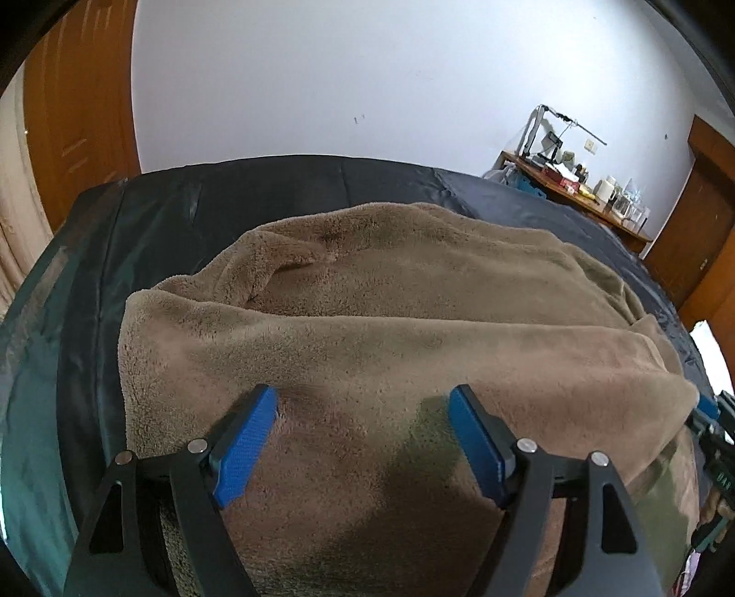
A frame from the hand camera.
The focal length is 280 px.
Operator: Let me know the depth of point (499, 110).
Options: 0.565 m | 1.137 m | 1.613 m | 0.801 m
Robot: 1.137 m
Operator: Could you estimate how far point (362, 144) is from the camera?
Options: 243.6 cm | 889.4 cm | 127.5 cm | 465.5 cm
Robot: 127.5 cm
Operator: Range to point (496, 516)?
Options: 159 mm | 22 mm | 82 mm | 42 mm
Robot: 82 mm
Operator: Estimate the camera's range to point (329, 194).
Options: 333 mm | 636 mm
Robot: 333 mm
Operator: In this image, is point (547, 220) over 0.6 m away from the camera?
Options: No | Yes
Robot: No
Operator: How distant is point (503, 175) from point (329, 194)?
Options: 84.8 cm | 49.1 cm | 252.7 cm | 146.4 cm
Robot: 146.4 cm
